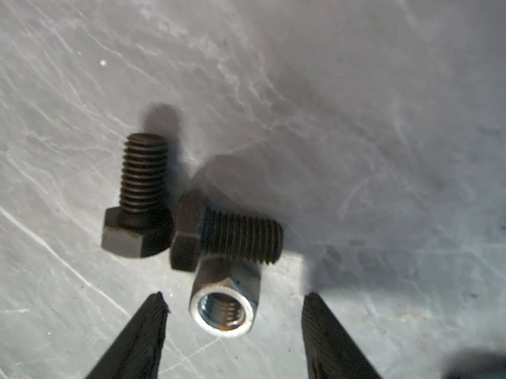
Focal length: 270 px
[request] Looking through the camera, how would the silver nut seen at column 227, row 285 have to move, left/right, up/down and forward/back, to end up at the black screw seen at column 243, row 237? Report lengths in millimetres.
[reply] right by 5 mm, up by 18 mm, back by 9 mm
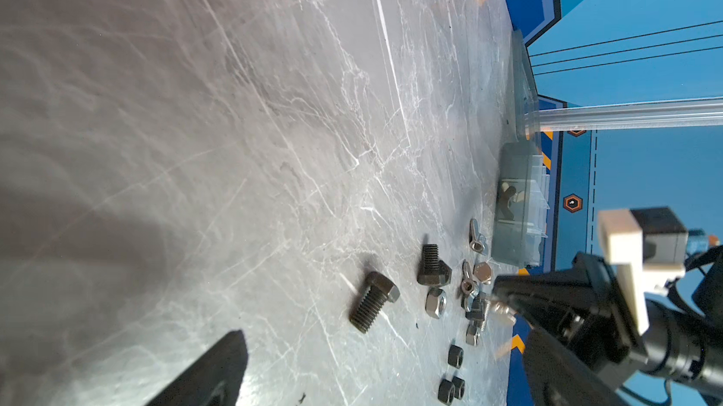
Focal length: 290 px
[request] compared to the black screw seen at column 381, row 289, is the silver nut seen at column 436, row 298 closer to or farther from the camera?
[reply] farther
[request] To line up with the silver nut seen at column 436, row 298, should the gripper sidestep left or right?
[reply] right
